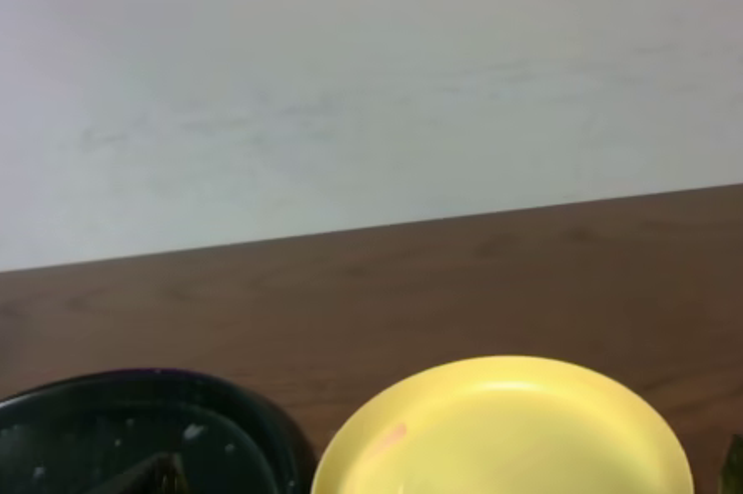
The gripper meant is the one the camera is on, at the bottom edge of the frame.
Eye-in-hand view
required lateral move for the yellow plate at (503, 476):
right
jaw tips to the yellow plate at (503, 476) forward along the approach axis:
15.3 centimeters
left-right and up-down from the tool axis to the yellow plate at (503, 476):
right by 3.5 centimeters, down by 14.1 centimeters
